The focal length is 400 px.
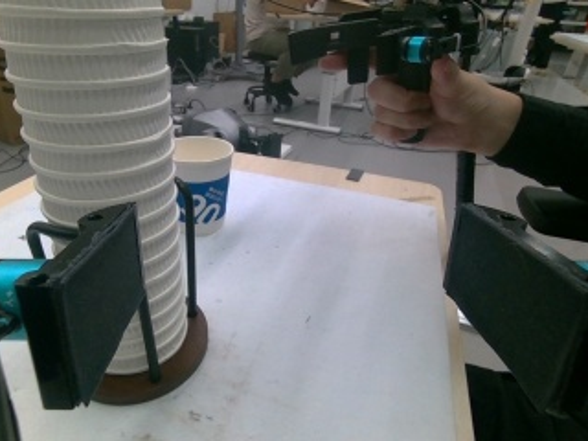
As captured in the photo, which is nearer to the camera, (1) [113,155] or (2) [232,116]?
(1) [113,155]

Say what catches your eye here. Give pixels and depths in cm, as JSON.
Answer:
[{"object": "single cup", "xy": [203, 184], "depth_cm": 39.8}]

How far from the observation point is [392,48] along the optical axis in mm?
255

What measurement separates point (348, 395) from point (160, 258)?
0.529ft

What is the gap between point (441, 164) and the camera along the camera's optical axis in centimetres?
241.4

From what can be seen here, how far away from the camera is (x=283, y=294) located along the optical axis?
36.7 cm

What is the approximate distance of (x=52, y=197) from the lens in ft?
0.645

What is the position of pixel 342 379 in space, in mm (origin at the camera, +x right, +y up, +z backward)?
(35, -115, -293)

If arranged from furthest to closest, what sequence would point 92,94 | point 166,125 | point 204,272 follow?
point 204,272
point 166,125
point 92,94

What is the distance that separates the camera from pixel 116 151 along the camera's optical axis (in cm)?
18.8

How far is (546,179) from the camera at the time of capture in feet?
1.276

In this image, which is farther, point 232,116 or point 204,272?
point 232,116

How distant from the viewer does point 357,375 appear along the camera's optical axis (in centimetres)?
29.7

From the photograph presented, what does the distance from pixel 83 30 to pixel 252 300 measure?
253 millimetres

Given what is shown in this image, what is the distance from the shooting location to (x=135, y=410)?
0.253 meters

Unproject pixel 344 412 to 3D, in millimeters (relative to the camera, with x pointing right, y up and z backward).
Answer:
(33, -128, -270)

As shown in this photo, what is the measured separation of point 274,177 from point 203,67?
3.458m

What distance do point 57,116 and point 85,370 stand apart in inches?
5.89
